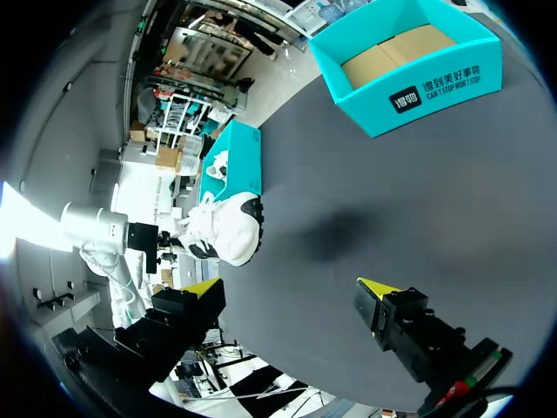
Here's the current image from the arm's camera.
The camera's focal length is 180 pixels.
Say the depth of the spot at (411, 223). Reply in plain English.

Looks like 27.7 centimeters.

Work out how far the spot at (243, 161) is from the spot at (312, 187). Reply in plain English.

I'd say 29.5 centimeters.

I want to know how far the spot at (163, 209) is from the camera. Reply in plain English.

365.8 centimeters.

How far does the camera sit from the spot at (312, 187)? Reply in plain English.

The camera is 47.0 centimeters from the spot at (312, 187).

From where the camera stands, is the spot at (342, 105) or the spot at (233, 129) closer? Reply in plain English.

The closer one is the spot at (342, 105).

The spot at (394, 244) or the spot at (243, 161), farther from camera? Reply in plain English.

I think the spot at (243, 161).

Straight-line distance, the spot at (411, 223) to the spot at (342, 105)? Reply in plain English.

That's roughly 23.6 centimeters.

